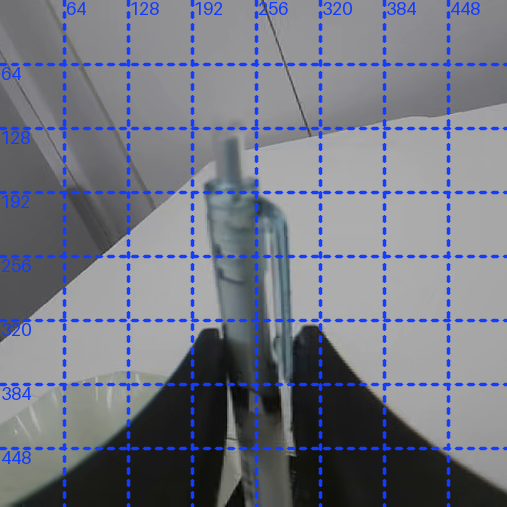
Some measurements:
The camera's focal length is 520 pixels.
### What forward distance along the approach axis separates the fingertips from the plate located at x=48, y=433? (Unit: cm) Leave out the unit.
20.2

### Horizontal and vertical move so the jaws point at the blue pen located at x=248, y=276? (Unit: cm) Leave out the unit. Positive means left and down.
[0.2, -2.5]

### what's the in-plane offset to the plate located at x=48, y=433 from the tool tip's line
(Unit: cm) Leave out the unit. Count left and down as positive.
[15.4, 22.8]

